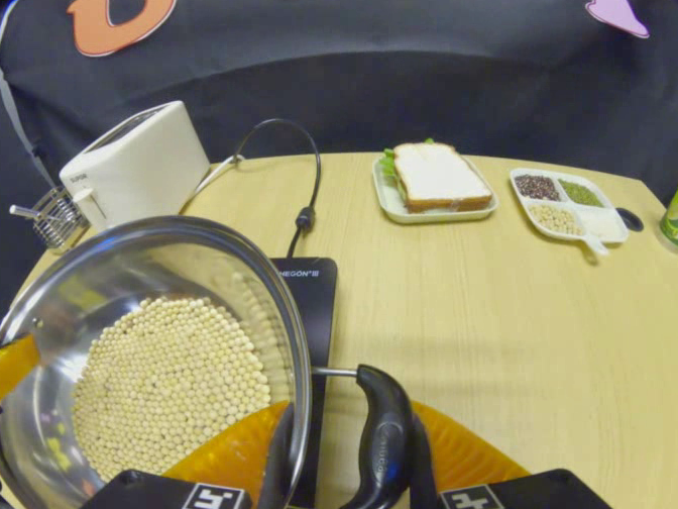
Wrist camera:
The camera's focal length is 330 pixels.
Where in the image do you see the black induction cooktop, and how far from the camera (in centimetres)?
[310, 291], 25.2 centimetres

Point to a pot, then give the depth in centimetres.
[148, 367], 20.4 centimetres

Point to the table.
[551, 336]

